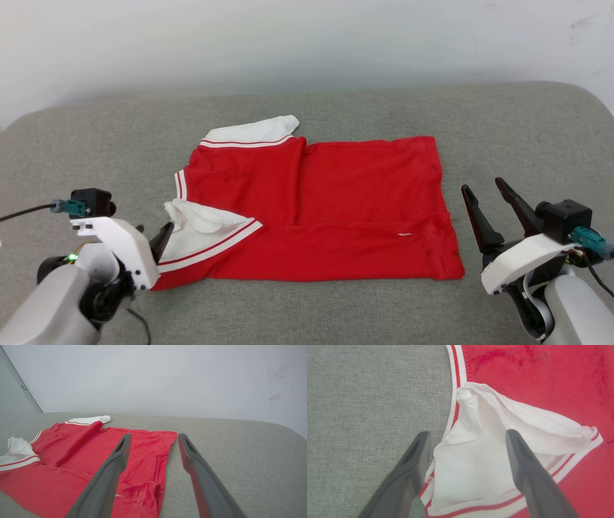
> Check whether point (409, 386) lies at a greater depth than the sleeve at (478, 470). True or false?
true
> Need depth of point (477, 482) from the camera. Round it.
0.15 meters
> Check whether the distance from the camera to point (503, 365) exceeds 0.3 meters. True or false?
false
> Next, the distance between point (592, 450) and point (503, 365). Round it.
0.13 meters
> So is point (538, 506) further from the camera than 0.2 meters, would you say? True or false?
false
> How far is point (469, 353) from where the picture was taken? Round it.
0.20 meters
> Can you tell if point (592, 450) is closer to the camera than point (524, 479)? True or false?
false
